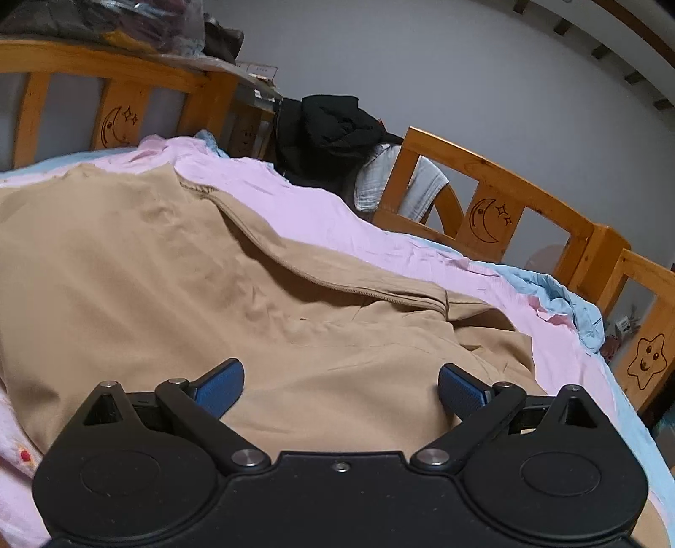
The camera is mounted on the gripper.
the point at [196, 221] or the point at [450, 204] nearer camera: the point at [196, 221]
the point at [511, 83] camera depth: 1.735 m
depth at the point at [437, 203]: 1.056 m
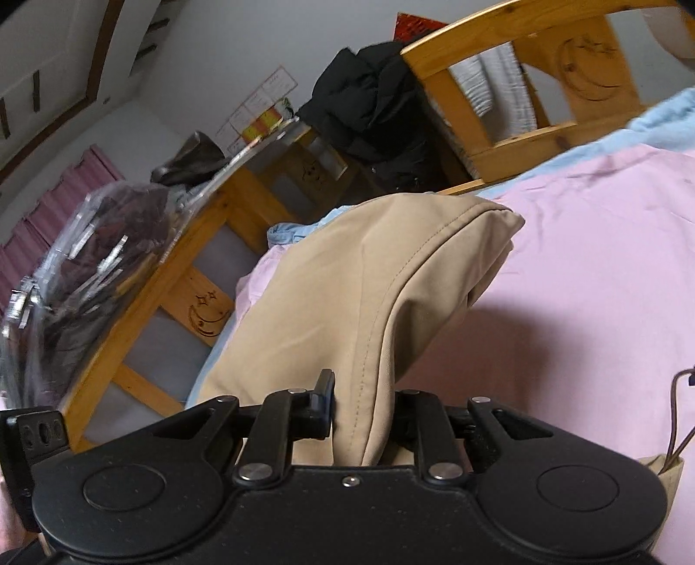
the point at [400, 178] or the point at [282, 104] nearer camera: the point at [400, 178]
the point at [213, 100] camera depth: 2.403 m
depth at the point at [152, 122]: 2.707 m
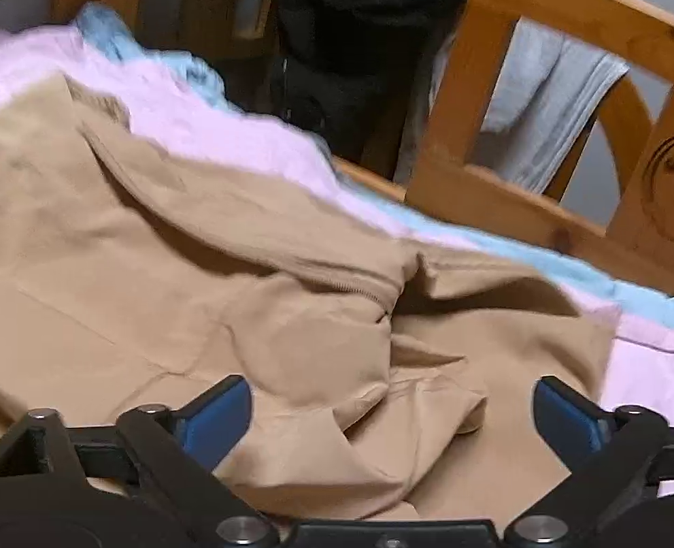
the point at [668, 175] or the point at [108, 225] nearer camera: the point at [108, 225]
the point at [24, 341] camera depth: 0.230 m
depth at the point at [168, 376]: 0.238 m
